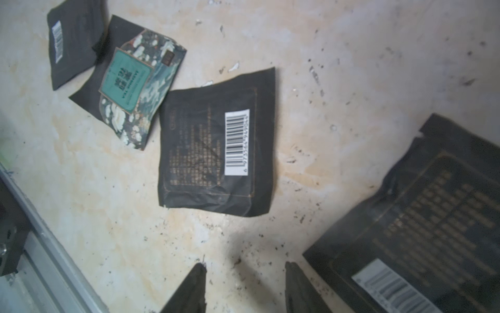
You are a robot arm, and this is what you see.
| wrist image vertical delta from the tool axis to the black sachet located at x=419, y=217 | up: 1.4 inches |
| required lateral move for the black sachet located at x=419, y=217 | right |
